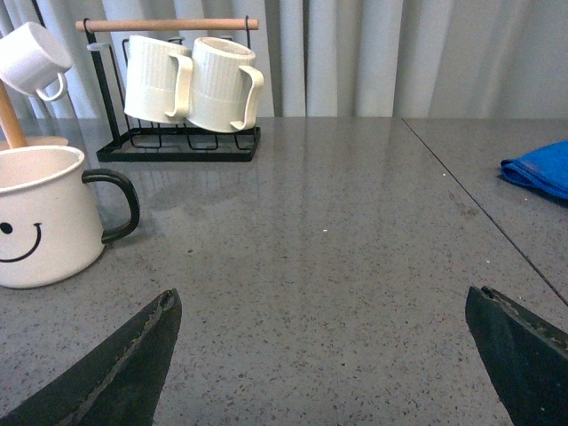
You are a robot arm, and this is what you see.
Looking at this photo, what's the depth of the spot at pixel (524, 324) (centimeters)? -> It's roughly 7.8 centimeters from the lens.
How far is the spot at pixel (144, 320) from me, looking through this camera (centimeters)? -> 8.4 centimeters.
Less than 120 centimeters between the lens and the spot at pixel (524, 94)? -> Yes
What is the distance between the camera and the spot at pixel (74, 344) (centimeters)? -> 22.5 centimeters, roughly.
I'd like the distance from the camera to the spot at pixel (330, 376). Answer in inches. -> It's about 8.0 inches away.
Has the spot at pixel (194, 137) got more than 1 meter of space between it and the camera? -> No
